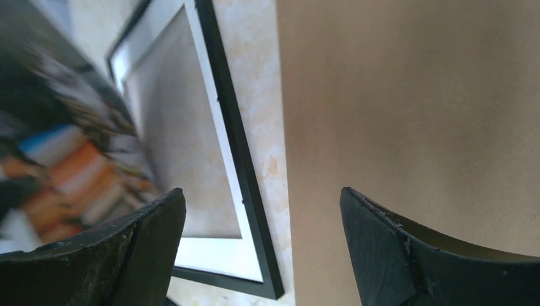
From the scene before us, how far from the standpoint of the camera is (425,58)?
18.2 cm

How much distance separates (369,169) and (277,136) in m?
0.099

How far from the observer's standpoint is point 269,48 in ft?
0.897

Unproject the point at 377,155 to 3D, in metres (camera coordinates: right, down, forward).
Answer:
(0.084, 0.000, 0.214)

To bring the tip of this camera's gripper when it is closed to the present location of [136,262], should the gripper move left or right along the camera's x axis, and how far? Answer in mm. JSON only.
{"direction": "left", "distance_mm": 40}

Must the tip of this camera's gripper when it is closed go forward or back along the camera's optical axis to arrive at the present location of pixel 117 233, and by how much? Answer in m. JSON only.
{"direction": "back", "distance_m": 0.066}

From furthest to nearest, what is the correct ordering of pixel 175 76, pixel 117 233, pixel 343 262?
pixel 175 76
pixel 343 262
pixel 117 233

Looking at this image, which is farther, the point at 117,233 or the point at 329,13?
the point at 329,13

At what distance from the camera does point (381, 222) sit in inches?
3.74

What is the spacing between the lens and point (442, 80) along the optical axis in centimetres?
17.7

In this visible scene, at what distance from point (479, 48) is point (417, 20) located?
4.2 cm

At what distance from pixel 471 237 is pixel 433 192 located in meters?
0.036

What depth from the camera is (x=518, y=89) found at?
15.4 cm

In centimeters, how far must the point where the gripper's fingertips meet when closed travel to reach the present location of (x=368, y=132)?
11.2

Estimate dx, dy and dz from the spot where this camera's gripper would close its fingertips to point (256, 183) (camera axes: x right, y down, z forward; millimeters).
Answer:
(-12, 12, 164)

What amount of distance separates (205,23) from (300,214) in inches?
9.69

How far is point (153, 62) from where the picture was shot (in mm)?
439

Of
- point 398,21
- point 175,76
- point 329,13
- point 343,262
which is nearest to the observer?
point 398,21

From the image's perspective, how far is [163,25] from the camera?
0.401 meters

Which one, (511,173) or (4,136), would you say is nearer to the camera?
(511,173)

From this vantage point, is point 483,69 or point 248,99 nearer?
point 483,69

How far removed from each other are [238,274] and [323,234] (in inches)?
6.30

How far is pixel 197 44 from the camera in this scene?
344 millimetres

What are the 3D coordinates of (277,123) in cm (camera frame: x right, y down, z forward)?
(0.8, -3.2, 27.9)

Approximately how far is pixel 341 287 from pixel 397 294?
0.629ft

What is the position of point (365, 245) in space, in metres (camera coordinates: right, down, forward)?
(0.038, 0.036, 0.109)

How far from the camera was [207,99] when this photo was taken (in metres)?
0.354
